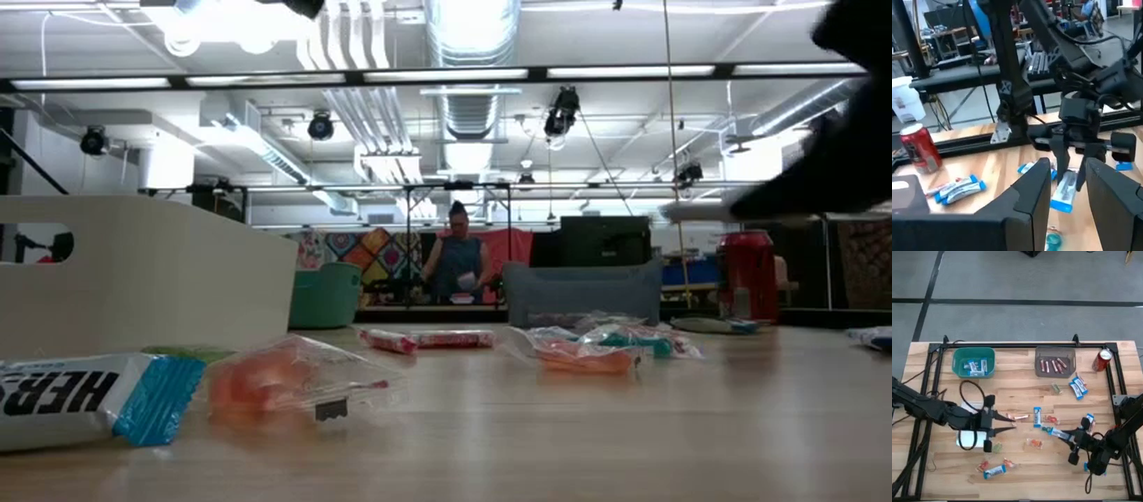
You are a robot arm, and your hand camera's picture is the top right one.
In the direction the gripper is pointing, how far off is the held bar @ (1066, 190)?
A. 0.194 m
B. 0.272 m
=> A. 0.194 m
